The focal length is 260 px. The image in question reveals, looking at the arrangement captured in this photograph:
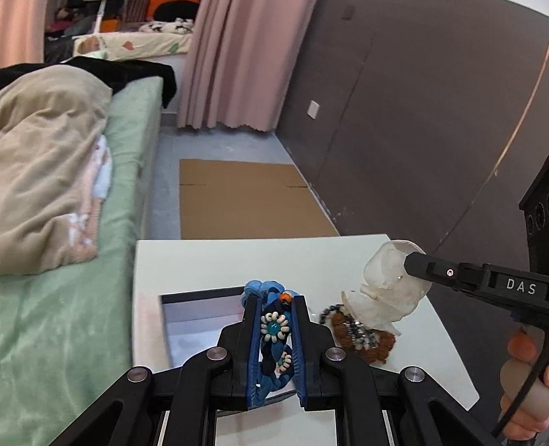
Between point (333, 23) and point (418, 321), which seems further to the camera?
point (333, 23)

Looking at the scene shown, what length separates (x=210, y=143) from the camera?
5.064 feet

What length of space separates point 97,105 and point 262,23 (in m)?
1.197

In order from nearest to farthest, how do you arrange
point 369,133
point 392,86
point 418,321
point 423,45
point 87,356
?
point 87,356 → point 418,321 → point 423,45 → point 392,86 → point 369,133

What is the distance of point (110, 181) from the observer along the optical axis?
410 millimetres

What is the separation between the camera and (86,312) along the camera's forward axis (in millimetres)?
232

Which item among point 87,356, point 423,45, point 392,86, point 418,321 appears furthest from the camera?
point 392,86

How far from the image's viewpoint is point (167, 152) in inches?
53.29

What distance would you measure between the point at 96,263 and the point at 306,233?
931mm

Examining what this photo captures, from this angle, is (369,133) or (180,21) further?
(180,21)

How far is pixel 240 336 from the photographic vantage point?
0.088 m

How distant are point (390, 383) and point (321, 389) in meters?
0.023

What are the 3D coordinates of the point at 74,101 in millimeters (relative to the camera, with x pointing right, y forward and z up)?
(-443, 402, 280)

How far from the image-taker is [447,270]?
157 mm

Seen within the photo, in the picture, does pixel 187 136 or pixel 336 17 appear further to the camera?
pixel 187 136

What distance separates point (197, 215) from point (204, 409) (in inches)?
41.20

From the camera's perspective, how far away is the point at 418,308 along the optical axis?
1.191 feet

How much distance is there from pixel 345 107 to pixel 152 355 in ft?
3.979

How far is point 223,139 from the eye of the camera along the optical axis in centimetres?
162.8

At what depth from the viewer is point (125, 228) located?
35.8 cm

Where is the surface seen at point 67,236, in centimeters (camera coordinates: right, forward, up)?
(-27.0, 26.1, -1.3)

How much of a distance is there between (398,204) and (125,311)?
88.2cm

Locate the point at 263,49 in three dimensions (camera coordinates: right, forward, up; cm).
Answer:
(-6.3, 133.8, 107.1)
